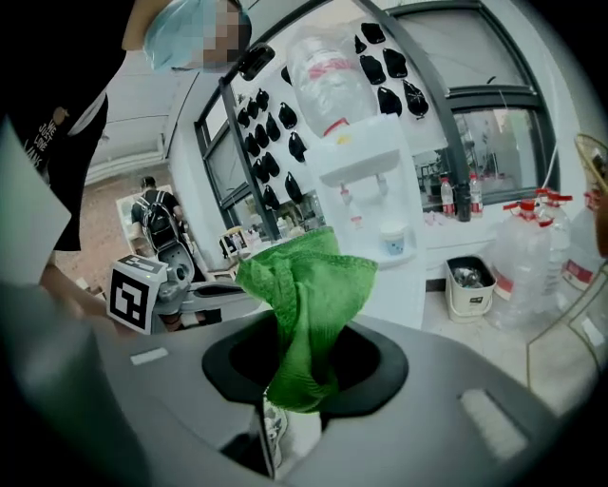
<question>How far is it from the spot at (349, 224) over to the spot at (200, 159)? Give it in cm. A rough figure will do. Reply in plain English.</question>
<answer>Going straight from the spot at (349, 224) to the spot at (200, 159) covers 248 centimetres.</answer>
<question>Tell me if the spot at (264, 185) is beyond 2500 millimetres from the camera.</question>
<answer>Nope.</answer>
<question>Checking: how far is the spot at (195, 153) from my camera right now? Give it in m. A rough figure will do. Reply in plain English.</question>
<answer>Relative to the camera, the spot at (195, 153) sits at a depth of 1.66 metres.</answer>
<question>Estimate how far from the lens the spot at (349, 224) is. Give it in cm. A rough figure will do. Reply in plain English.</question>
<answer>The spot at (349, 224) appears at a camera distance of 48 centimetres.</answer>
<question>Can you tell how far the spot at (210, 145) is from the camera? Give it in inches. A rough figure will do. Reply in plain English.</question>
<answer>From the viewpoint of this photo, the spot at (210, 145) is 61 inches away.</answer>
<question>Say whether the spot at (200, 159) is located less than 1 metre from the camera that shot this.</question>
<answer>Nope.</answer>
